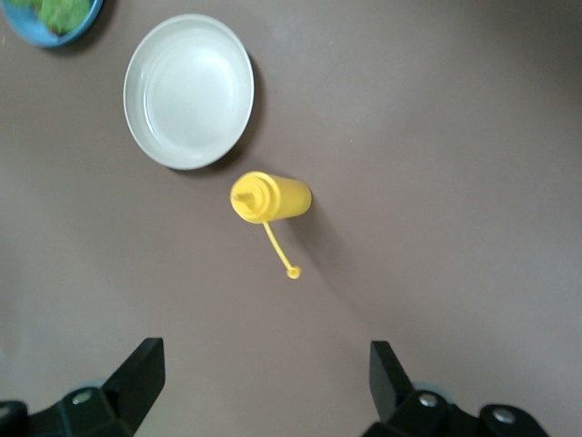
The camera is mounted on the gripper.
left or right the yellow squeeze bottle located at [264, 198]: left
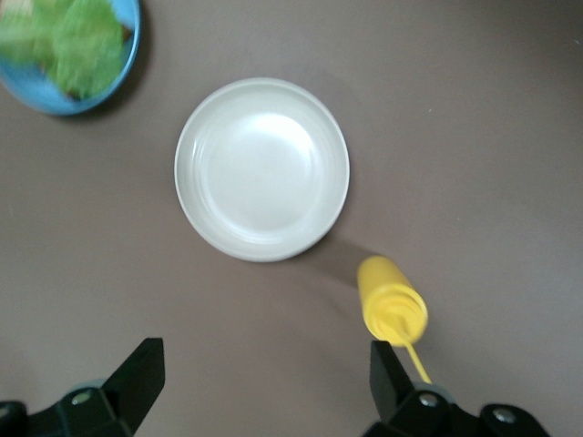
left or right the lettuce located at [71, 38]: left
